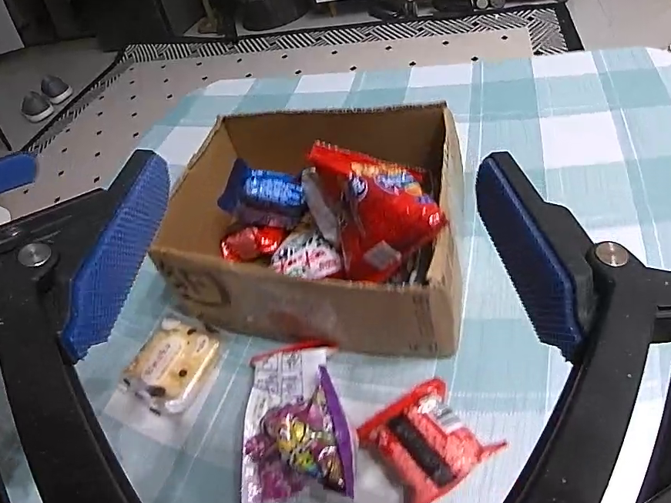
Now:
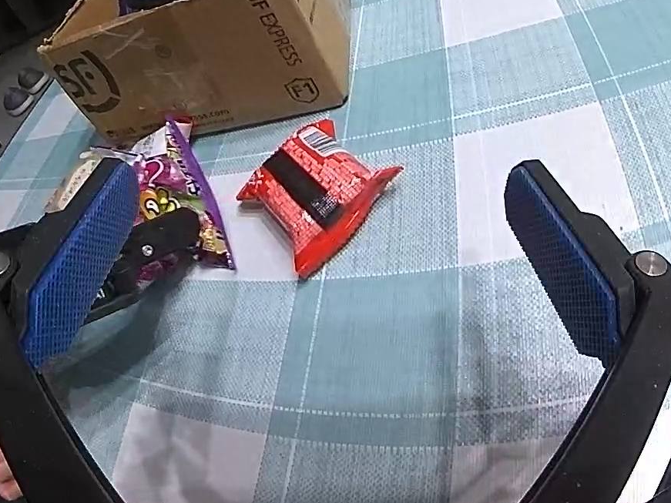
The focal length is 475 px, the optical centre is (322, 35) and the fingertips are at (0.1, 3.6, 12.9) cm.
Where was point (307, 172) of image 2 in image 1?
[431, 445]
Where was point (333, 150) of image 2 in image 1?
[453, 425]
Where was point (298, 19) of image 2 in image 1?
[449, 314]
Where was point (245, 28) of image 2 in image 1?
[395, 312]
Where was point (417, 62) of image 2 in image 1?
[521, 328]
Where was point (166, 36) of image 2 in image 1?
[306, 295]
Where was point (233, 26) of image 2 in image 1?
[384, 309]
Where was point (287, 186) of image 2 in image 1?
[412, 453]
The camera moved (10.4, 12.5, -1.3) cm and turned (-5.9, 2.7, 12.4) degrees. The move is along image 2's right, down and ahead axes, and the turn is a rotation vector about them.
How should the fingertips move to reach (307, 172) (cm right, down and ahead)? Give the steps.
In image 1: (431, 445)
Lens distortion: too large to triangulate
Depth by eye ≈ 22.3 cm
Right of the camera ≈ -0.7 cm
Down from the camera ≈ 6.6 cm
Offset = (right, down, depth) - fingertips = (-0.7, 6.6, 22.3) - (0.1, 3.6, 12.9) = (-0.8, 3.0, 9.4) cm
If I closed now, would that point be between the fingertips? no
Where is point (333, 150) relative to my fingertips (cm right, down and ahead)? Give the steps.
In image 1: (453, 425)
Lens distortion: too large to triangulate
Depth by eye ≈ 23.1 cm
Right of the camera = (x - centre x) * depth / focal length = (333 - 322) * 23.1 / 475 = 0.5 cm
Down from the camera = (y - centre y) * depth / focal length = (150 - 35) * 23.1 / 475 = 5.6 cm
Offset = (right, down, depth) - fingertips = (0.5, 5.6, 23.1) - (0.1, 3.6, 12.9) = (0.4, 2.0, 10.2) cm
If I closed now, would that point be between the fingertips? no
